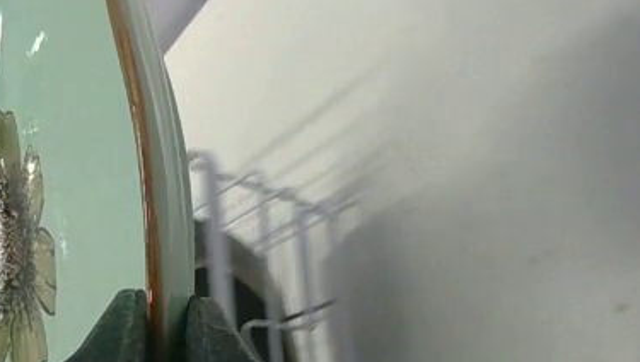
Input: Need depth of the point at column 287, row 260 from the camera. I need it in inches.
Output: 20.6 in.
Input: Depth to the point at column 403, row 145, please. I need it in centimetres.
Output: I'd say 45.0 cm.
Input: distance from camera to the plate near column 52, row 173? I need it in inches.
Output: 8.3 in.
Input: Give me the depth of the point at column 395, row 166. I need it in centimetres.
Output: 45.2 cm from the camera.
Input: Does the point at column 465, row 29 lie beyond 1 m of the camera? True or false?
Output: False.
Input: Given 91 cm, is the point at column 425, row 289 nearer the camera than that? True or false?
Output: True.
